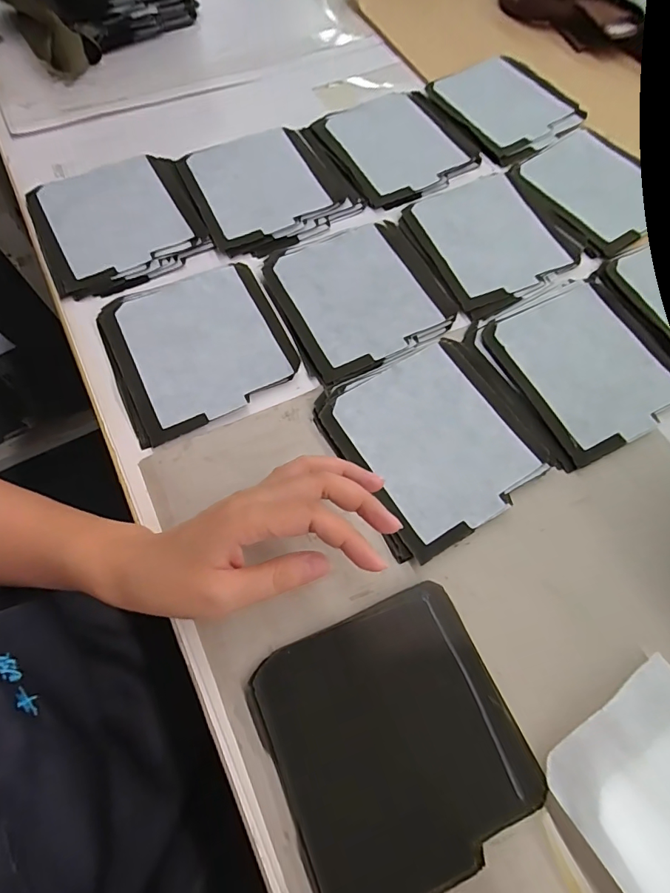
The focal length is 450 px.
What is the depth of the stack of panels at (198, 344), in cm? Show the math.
Endpoints: (116, 385), (277, 315)
Physical size ≈ 14.1 cm
Apparent size = sqrt((277 - 116)^2 + (385 - 315)^2) = 176 px
Distance = focal length * physical size / apparent size = 450 * 14.1 / 176 = 36.1 cm
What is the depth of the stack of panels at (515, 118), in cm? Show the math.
Endpoints: (427, 87), (585, 118)
Physical size ≈ 17.8 cm
Apparent size = sqrt((585 - 427)^2 + (118 - 87)^2) = 161 px
Distance = focal length * physical size / apparent size = 450 * 17.8 / 161 = 49.8 cm
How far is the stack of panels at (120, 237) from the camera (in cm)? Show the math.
Endpoints: (41, 253), (191, 199)
Physical size ≈ 14.4 cm
Apparent size = sqrt((191 - 41)^2 + (253 - 199)^2) = 159 px
Distance = focal length * physical size / apparent size = 450 * 14.4 / 159 = 40.8 cm
